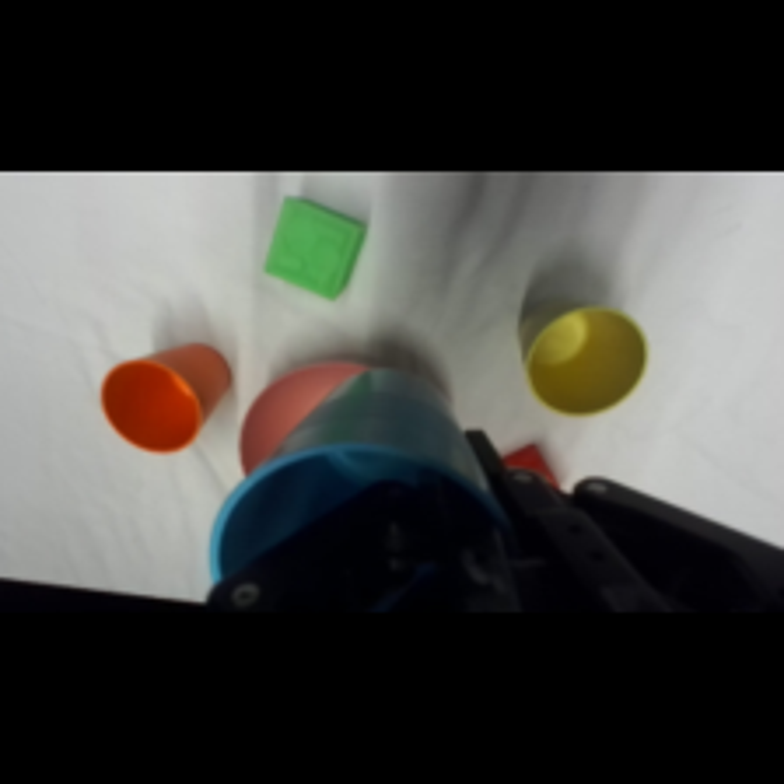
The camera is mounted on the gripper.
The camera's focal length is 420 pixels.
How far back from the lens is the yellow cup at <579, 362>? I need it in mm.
350
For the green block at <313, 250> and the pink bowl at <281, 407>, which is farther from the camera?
pink bowl
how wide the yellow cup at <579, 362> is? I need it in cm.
9.3
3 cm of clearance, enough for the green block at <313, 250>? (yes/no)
no
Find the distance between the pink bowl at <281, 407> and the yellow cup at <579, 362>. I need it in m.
0.255
